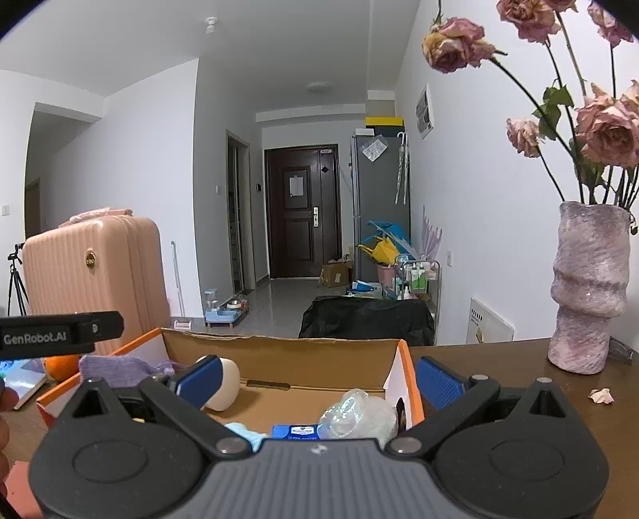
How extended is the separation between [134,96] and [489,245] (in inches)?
135.69

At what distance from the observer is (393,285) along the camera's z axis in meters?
2.35

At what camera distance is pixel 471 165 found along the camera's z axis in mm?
1157

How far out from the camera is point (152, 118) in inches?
88.60

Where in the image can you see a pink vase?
(589, 288)

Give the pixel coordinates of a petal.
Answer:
[601, 395]

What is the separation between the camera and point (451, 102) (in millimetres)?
1262

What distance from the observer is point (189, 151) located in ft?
7.61

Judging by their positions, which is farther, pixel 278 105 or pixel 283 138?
pixel 283 138

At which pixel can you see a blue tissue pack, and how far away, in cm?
(297, 430), 23.5 cm

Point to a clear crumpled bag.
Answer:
[355,411]

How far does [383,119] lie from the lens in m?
2.65

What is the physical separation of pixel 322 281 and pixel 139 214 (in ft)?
8.41

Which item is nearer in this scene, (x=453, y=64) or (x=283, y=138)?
(x=453, y=64)

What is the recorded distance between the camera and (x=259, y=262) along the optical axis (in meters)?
4.35

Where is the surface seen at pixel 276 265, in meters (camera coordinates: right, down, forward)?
(-0.717, -0.362, 4.764)

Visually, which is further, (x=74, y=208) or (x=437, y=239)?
(x=74, y=208)

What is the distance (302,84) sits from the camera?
10.060ft

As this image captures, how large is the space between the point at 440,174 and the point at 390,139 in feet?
3.75

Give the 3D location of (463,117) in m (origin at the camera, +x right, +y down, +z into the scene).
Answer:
(0.690, -0.827, 1.147)

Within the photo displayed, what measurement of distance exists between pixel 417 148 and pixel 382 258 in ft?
3.27
